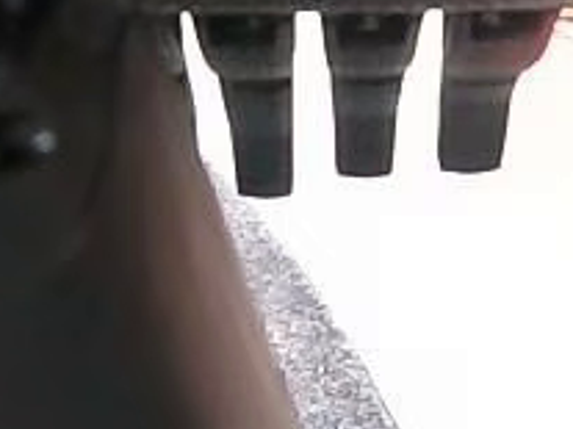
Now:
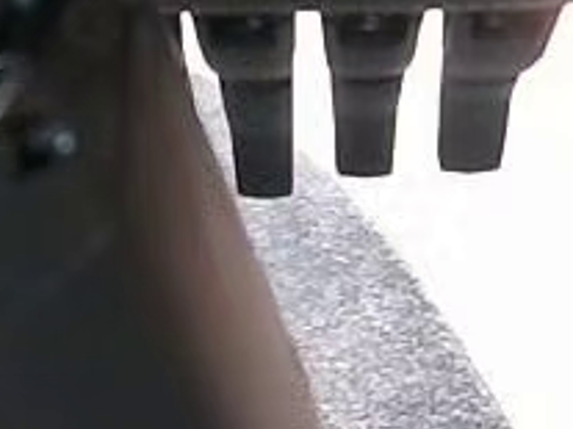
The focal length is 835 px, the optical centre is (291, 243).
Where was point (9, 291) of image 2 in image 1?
on the gripper
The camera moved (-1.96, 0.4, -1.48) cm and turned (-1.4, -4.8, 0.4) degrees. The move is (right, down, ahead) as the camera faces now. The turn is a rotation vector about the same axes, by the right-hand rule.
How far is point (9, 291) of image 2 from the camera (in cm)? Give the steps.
In image 1: it moves with the camera, so can't triangulate
Estimated depth ≈ 5.6 cm
